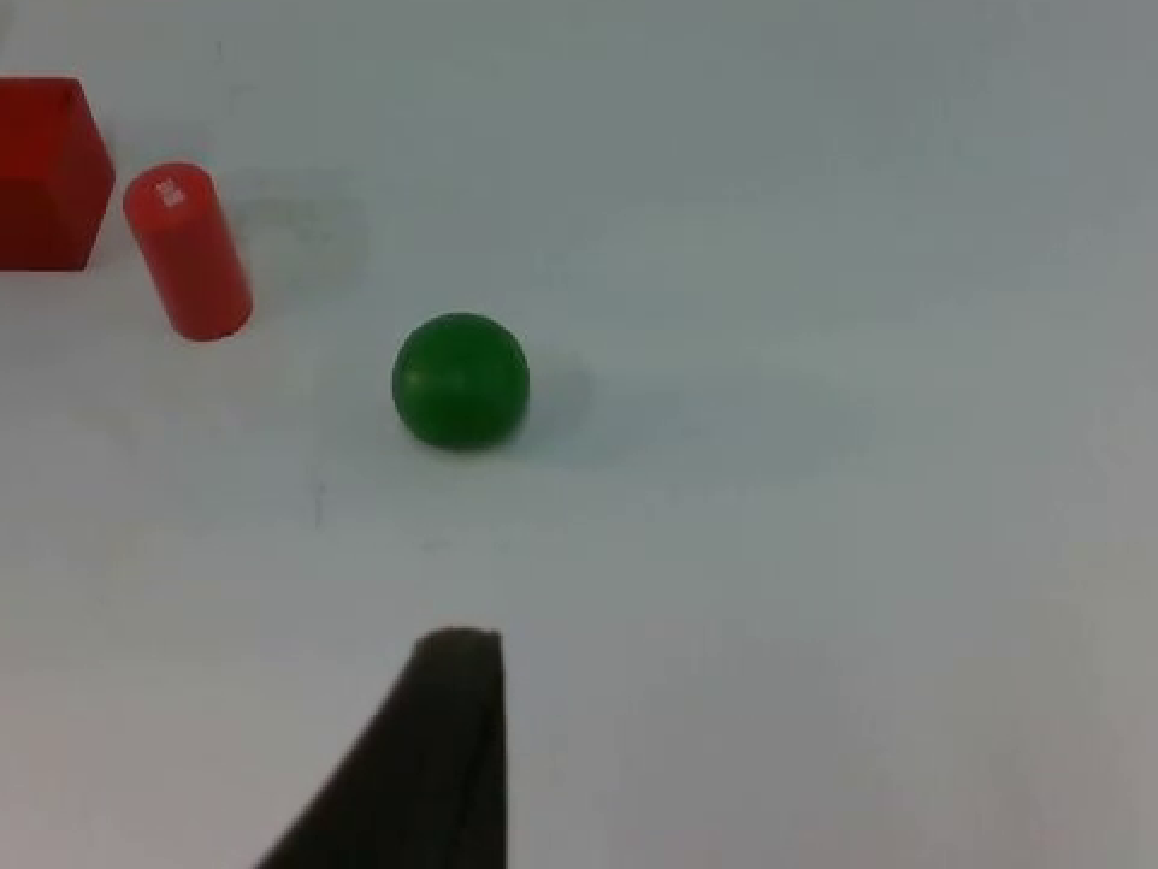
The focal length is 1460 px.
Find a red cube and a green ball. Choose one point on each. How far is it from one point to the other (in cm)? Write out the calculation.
Red cube: at (8, 172), depth: about 48.9 cm
Green ball: at (458, 374), depth: about 44.7 cm
Offset across the image: about 16.5 cm
Depth offset = 48.9 - 44.7 = 4.2 cm
Distance = sqrt(offset across the image^2 + depth offset^2) = sqrt(16.5^2 + 4.2^2) = 17.0 cm
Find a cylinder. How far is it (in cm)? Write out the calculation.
Location: (174, 213)
Opposite edges: (149, 266), (230, 237)
Span in pixels = sqrt((230 - 149)^2 + (266 - 237)^2) = 86 px
Physical span: about 2.7 cm
Distance = focal length * physical span / span in pixels = 1460 * 2.7 / 86 = 45.8 cm
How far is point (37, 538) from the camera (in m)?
0.453
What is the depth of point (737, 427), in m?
0.470
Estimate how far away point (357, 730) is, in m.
0.409
